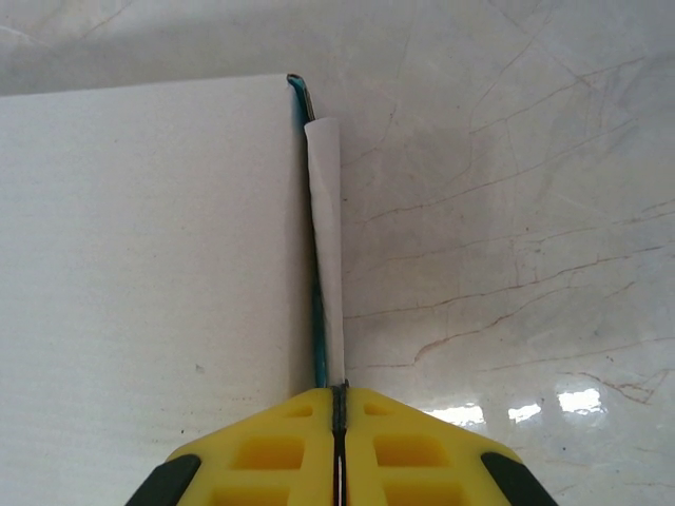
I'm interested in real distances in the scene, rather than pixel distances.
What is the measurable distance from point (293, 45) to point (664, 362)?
12.3 centimetres

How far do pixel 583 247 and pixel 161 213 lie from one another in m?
0.11

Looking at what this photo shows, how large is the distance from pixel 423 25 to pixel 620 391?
0.10m

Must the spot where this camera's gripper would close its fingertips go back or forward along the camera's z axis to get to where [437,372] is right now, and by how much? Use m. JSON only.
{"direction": "forward", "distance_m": 0.022}

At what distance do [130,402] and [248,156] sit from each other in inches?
3.18

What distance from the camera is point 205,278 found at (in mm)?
110

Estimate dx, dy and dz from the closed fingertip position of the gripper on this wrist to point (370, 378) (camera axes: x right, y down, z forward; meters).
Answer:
(0.010, 0.001, 0.027)

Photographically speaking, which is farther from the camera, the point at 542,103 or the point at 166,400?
the point at 166,400

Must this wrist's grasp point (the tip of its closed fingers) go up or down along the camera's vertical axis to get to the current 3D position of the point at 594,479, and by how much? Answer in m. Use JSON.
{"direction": "down", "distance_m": 0.025}

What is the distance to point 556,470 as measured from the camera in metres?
0.11

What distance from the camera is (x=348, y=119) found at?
0.11 metres

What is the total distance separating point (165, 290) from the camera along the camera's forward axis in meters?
0.11

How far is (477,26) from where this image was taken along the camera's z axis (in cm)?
9.7

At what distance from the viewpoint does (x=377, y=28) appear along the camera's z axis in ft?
0.34

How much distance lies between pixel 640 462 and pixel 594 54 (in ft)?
0.34

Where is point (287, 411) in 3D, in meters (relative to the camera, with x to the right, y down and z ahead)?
(-0.008, 0.029, 0.077)

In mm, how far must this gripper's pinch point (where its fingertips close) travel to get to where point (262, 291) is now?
35

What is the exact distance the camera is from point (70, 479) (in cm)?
13.4

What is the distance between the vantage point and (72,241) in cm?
11.7

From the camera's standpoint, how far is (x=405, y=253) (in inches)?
4.37

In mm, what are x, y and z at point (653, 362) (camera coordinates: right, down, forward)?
(80, 27, 102)

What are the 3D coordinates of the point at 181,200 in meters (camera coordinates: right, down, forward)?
(-0.040, -0.014, 0.109)

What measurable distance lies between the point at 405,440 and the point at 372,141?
0.07m
